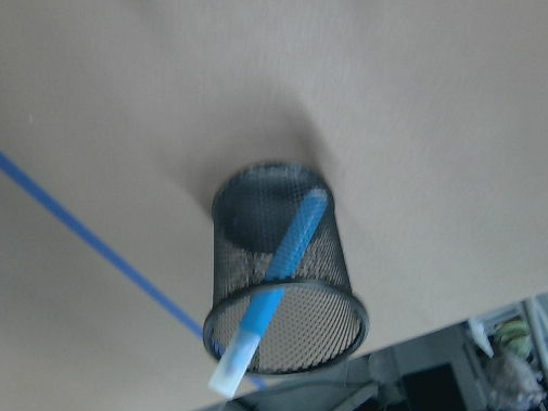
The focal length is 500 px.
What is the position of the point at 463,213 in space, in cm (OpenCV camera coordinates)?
(13.2, 0.5, 35.0)

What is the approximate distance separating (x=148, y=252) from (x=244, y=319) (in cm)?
11.7

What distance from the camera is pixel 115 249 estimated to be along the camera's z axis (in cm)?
34.7

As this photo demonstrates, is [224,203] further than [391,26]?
Yes

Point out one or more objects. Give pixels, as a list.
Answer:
- blue pen [267, 295]

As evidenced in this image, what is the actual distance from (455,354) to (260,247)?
132.5 cm

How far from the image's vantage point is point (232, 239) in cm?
28.4

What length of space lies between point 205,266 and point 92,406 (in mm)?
241

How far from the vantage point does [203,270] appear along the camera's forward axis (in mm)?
370

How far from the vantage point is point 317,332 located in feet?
1.008

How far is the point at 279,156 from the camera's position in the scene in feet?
0.997

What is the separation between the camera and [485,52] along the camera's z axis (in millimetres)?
267

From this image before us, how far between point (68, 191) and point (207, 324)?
129 millimetres

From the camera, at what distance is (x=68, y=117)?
27.5 cm

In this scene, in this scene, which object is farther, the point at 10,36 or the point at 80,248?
the point at 80,248

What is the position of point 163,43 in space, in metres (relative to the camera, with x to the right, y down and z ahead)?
(-0.055, -0.080, 0.251)

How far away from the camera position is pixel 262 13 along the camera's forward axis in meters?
0.245

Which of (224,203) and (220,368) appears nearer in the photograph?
(220,368)
